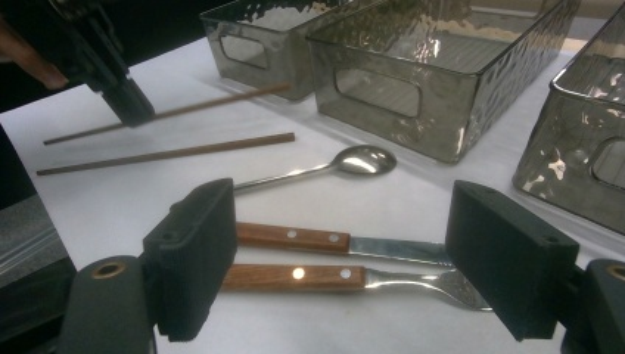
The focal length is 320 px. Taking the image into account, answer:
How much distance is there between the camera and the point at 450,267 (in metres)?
0.189

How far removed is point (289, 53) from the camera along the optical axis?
31.4 centimetres

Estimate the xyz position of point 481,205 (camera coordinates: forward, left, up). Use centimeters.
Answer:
(8.5, -4.5, -0.8)

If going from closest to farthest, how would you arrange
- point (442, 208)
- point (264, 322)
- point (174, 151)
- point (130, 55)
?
point (264, 322)
point (442, 208)
point (174, 151)
point (130, 55)

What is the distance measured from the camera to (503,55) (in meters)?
0.216

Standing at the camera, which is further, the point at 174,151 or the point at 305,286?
the point at 174,151

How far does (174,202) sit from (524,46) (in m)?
0.298

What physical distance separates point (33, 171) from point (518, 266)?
1.319 ft

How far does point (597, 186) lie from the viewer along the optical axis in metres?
0.181

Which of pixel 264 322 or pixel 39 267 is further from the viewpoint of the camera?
pixel 39 267

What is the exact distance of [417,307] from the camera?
174mm

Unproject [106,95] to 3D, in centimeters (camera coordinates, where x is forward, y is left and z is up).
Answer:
(27.5, 17.7, 7.1)

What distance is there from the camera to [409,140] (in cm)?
26.3

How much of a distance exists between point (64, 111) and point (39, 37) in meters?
0.222

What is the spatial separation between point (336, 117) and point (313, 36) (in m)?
0.077

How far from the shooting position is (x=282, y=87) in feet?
1.146

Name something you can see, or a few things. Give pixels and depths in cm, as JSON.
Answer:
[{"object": "wooden-handled knife", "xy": [325, 241], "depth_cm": 20.1}]

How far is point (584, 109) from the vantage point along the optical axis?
0.165 meters
